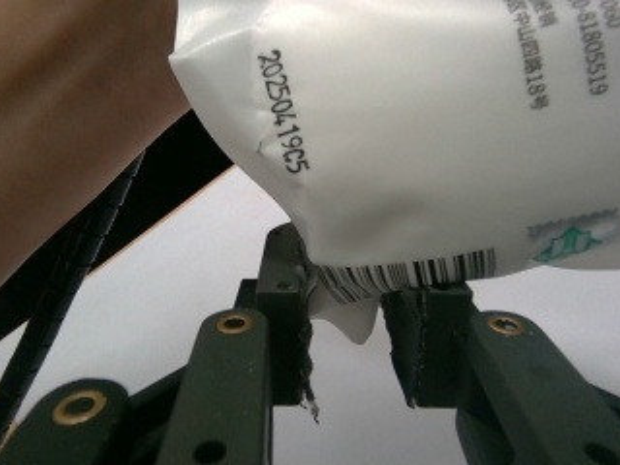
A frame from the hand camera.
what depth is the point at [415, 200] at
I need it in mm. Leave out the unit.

70

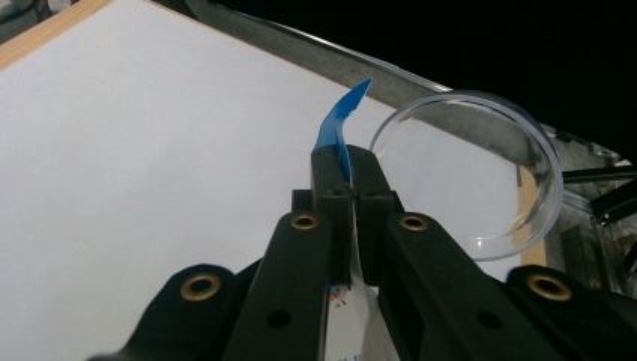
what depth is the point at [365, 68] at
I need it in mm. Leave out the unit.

1445

